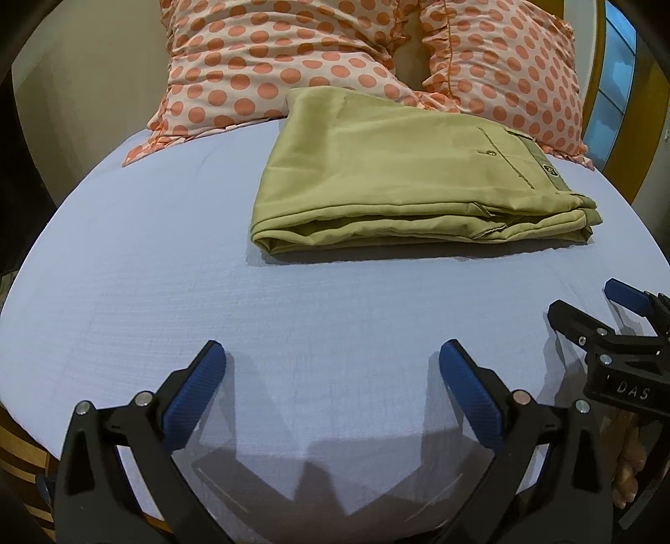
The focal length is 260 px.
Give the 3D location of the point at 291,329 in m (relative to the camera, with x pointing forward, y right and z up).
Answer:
(0.127, -0.022, -0.028)

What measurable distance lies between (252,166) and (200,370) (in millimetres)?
203

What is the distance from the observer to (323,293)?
5.56 inches

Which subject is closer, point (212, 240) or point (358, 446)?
point (358, 446)

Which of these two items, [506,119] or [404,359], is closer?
[404,359]

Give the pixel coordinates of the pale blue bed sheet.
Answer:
[168, 268]

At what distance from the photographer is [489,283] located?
5.66 inches

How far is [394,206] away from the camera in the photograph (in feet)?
0.45

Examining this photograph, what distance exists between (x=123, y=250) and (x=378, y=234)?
0.21m

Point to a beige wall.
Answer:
(92, 84)

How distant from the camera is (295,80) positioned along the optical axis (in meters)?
0.28

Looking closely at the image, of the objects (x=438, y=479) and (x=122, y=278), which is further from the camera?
(x=122, y=278)

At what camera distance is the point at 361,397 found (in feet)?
0.35

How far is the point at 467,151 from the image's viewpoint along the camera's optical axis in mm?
221

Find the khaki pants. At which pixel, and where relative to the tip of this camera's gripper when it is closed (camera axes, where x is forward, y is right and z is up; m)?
[402, 176], offset (0.055, 0.053, 0.110)

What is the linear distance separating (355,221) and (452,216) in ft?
0.20

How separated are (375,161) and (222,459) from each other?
22.3 centimetres

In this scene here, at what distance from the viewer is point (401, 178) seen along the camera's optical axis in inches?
7.19

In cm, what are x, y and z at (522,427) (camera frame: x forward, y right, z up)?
(4.8, 5.3, -4.3)

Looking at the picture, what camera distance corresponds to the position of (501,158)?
0.22 meters
